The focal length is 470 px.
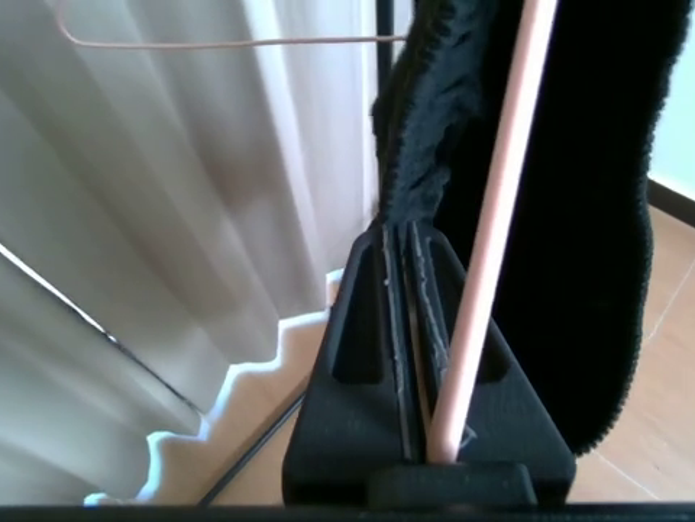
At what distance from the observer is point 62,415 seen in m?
0.919

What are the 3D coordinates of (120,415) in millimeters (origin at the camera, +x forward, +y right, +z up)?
(1087, -514, -350)

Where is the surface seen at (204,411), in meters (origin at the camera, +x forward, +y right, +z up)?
(1.245, -0.371, -0.391)

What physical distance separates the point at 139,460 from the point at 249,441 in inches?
10.52

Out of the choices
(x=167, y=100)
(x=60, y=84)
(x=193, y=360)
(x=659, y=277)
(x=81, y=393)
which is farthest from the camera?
(x=659, y=277)

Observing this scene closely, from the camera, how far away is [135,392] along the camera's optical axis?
1004mm

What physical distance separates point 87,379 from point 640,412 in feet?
4.238

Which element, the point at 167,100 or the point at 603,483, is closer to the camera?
the point at 167,100

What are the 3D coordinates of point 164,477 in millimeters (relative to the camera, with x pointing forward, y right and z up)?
(1210, -464, -549)

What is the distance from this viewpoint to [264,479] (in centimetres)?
117.5

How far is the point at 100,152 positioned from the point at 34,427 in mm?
523

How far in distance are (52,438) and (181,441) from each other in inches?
15.71

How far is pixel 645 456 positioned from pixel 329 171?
40.85 inches

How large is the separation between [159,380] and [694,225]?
5.381ft

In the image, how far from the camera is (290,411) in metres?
1.253

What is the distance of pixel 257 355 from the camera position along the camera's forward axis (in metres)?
1.340

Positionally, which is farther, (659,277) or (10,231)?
(659,277)

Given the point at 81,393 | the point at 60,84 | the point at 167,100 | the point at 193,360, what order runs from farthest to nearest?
the point at 193,360, the point at 81,393, the point at 167,100, the point at 60,84

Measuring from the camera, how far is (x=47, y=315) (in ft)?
2.456

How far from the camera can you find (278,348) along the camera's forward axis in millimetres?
1385

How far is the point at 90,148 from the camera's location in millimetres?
690

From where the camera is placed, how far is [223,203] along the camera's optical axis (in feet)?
3.235

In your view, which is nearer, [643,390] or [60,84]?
[60,84]
